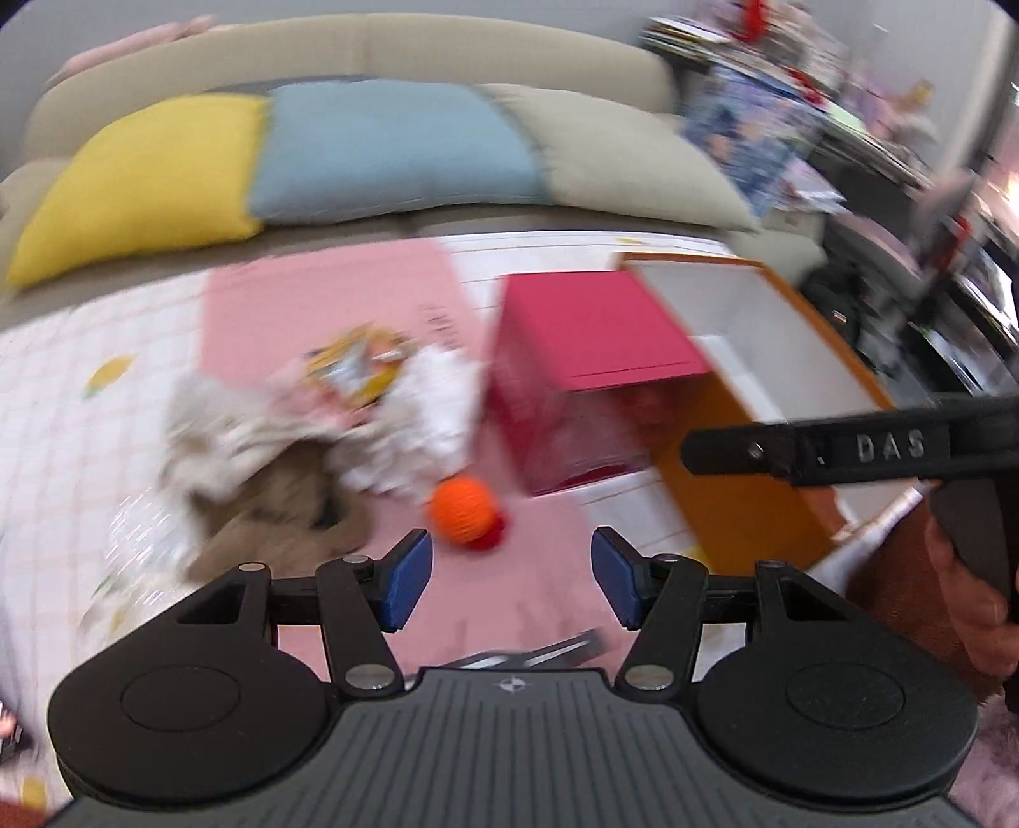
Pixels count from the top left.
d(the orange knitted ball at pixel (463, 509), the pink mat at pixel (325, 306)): 11 in
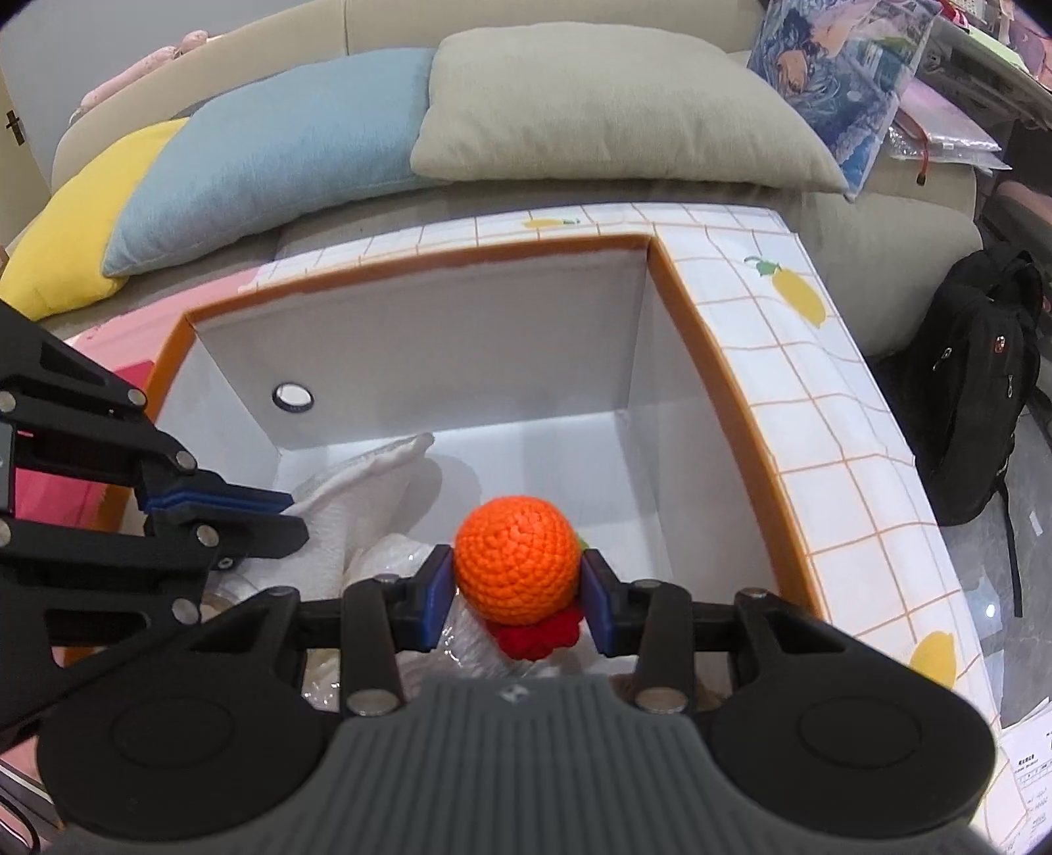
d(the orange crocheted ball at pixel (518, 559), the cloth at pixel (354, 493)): 3 in
